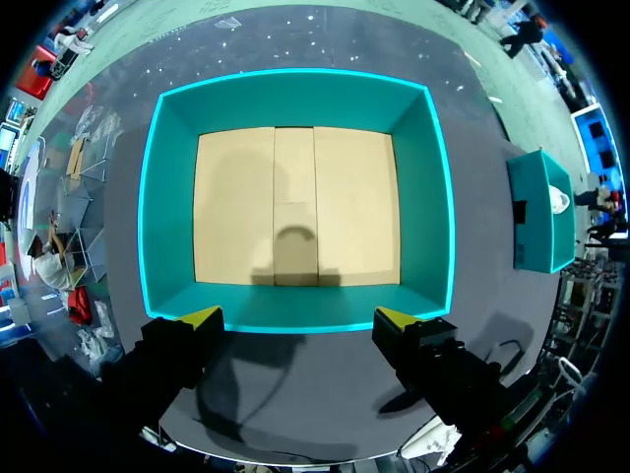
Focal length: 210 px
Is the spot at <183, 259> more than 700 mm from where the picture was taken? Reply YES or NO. NO.
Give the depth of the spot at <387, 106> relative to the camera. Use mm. 252 mm.
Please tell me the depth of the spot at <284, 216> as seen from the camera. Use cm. 32.4 cm.
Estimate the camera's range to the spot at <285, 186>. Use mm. 323 mm.
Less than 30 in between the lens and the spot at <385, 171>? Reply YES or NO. YES.
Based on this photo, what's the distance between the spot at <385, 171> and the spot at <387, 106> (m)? 0.114 m.
